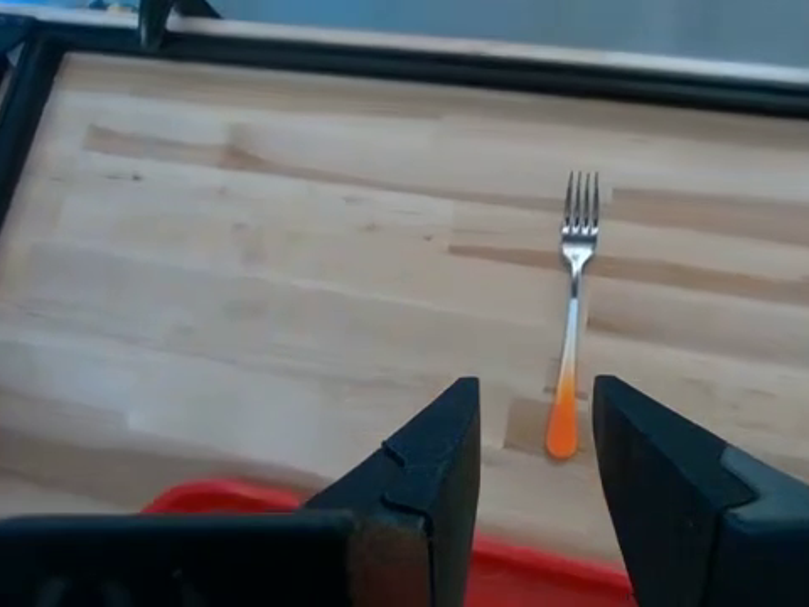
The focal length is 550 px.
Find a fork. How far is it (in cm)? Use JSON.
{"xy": [583, 186], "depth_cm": 41.9}
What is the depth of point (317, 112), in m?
0.47
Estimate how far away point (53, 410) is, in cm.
44.0
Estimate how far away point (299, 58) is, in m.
0.47
